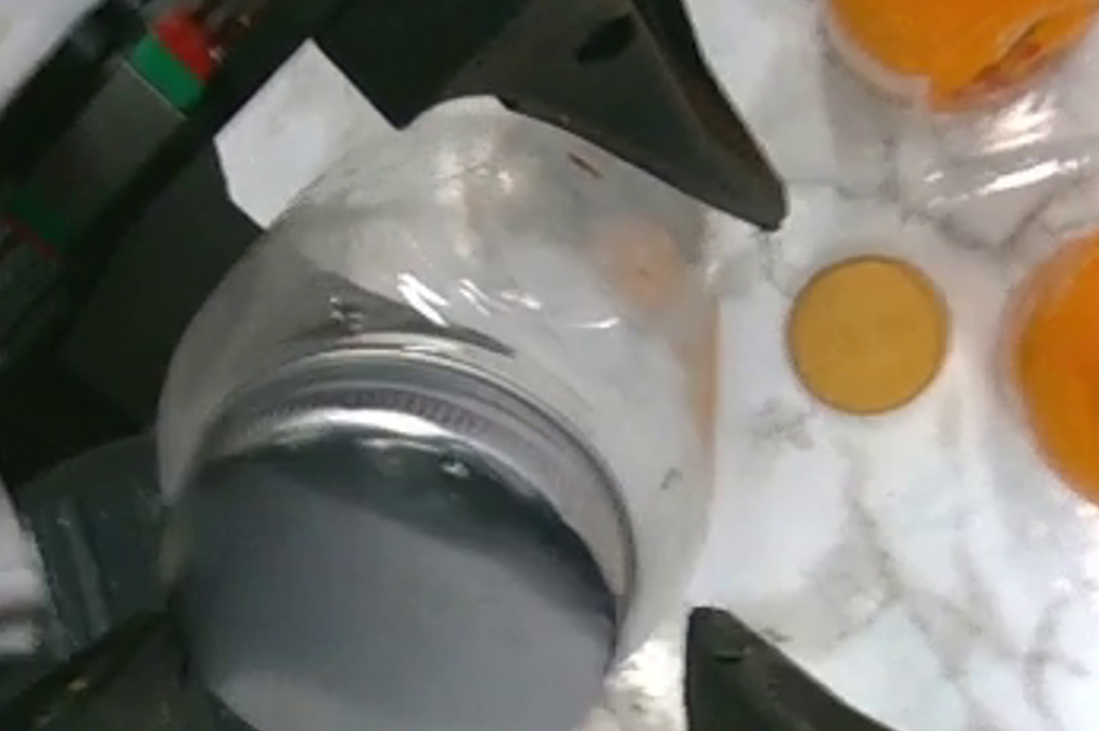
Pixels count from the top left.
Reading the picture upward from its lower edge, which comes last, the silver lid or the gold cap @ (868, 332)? the gold cap
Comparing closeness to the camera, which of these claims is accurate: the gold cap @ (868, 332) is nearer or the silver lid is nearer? the silver lid is nearer
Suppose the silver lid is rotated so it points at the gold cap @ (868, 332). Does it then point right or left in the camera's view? right
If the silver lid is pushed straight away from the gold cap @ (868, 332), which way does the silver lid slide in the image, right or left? left
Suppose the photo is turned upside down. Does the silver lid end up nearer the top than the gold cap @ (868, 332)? yes
